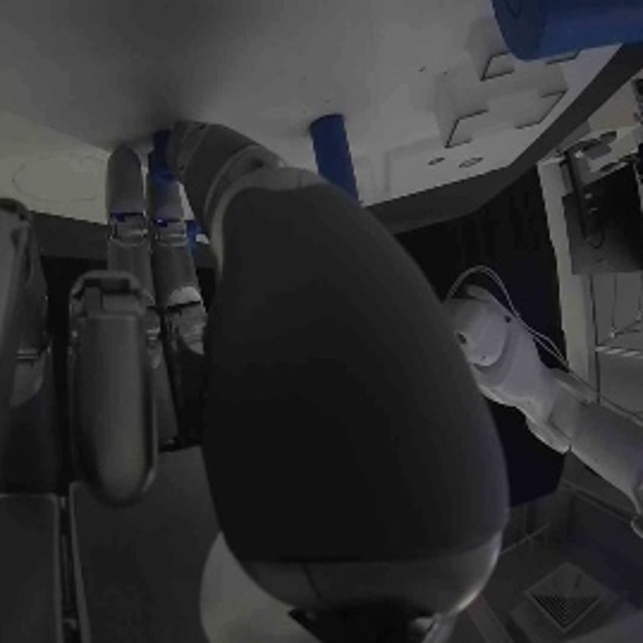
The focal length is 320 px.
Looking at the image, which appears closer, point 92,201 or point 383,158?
point 92,201

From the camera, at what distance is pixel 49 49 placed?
46 mm

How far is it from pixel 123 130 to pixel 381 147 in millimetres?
172

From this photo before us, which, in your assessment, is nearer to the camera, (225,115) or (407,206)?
(225,115)

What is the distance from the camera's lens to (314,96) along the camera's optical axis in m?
0.111

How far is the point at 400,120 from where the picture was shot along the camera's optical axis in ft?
0.583

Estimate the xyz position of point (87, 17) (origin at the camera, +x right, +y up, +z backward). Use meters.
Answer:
(-0.050, 0.055, -0.045)

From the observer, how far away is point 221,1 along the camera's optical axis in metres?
0.057

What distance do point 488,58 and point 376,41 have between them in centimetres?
4.9

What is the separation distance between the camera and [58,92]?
0.059 m

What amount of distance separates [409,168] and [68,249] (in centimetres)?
34.1

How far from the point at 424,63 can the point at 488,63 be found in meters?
0.030

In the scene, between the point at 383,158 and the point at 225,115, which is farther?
the point at 383,158

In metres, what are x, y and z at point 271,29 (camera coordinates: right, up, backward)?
(-0.011, 0.064, -0.072)

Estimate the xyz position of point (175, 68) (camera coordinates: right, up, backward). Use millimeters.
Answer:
(-39, 58, -73)

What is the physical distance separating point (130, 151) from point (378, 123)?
138mm

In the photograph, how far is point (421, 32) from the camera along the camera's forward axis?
0.105 m

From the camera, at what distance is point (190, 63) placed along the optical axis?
0.073m

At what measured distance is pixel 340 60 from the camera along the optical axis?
9.5cm

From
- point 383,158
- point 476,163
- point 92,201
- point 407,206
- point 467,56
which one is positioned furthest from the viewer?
point 407,206

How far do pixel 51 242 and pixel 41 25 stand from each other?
265mm

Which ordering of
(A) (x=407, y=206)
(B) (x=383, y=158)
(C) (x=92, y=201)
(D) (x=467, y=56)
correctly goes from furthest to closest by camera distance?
(A) (x=407, y=206)
(B) (x=383, y=158)
(C) (x=92, y=201)
(D) (x=467, y=56)

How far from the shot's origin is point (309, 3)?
0.068 metres
